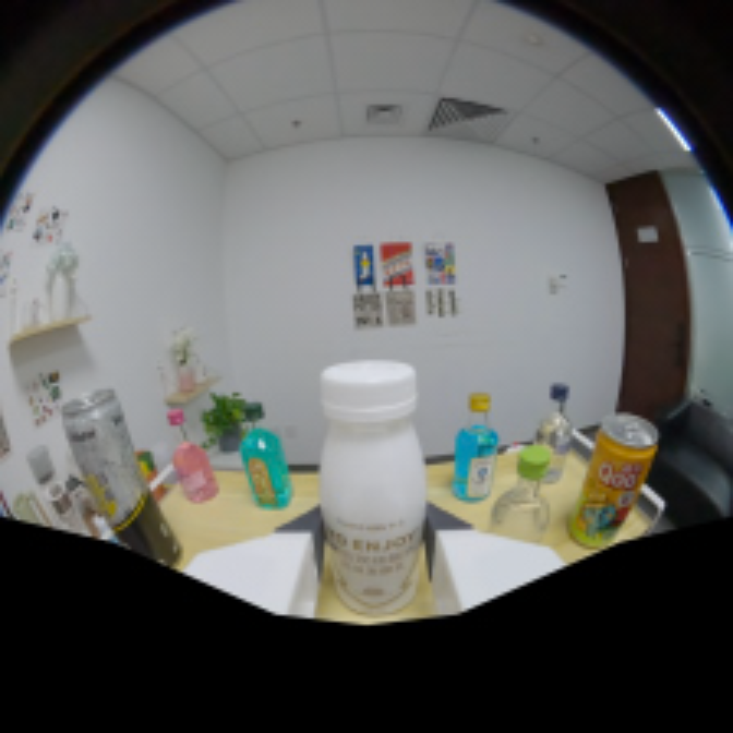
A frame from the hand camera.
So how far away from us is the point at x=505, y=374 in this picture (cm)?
Approximately 200.7 cm
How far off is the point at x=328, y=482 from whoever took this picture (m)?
Approximately 0.118 m
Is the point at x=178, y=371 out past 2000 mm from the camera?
No
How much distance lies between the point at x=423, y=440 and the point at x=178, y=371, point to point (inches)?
Approximately 68.8 in
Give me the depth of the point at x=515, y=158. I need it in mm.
Approximately 1620 mm
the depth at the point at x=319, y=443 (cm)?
Approximately 211.9 cm
